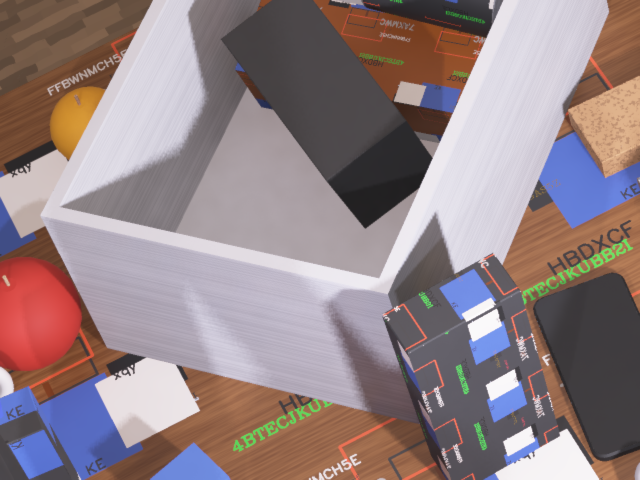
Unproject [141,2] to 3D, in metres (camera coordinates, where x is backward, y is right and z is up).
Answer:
(-3.111, -0.201, 0.268)

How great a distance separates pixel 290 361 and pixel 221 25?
28.8 cm

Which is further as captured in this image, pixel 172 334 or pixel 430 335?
pixel 172 334

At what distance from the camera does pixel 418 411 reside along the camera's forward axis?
72.79 inches

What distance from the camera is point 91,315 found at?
1.99 m

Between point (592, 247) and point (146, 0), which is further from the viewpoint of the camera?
point (146, 0)

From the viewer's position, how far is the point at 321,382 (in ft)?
6.35

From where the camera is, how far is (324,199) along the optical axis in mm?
2056

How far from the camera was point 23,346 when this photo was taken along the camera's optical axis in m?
1.97

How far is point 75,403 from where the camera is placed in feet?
6.57

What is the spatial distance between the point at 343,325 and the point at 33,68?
130.6 cm

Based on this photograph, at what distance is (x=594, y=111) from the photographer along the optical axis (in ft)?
6.65

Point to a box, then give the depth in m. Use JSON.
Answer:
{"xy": [331, 106], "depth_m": 1.921}

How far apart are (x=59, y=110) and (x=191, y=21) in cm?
14.2

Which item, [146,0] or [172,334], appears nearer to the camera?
[172,334]

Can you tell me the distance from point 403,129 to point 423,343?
0.21 m

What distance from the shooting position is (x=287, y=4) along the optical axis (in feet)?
6.43

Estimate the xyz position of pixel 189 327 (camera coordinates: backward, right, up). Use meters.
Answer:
(-1.944, -0.092, -0.062)
